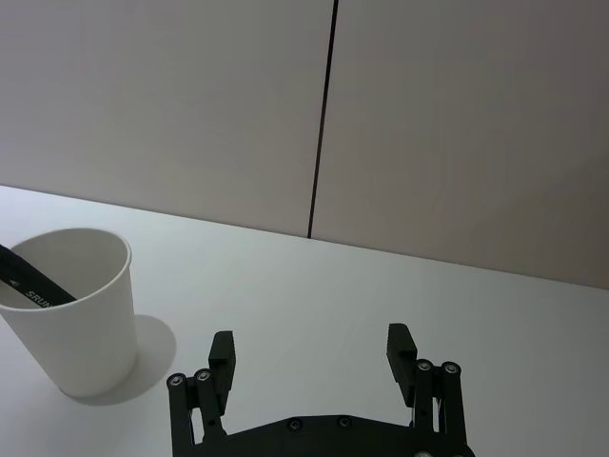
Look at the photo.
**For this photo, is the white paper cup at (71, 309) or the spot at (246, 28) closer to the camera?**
the white paper cup at (71, 309)

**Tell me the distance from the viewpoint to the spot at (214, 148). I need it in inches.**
17.6 in

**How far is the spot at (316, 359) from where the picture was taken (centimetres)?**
34.8 cm

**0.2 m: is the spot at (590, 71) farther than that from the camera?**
yep

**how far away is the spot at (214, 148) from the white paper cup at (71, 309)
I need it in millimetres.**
264 mm

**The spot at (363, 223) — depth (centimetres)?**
46.6 cm

